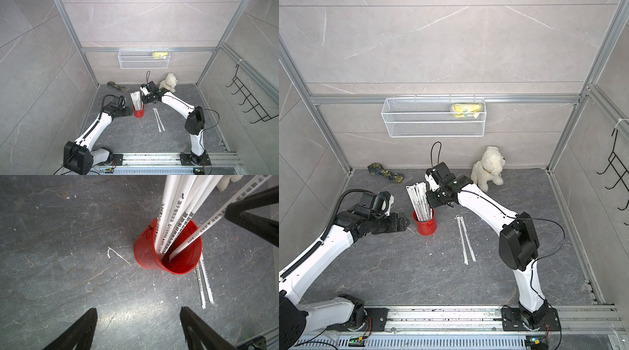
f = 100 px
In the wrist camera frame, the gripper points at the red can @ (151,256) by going up.
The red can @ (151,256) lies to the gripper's right.
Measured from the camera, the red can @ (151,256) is 0.17 metres away.
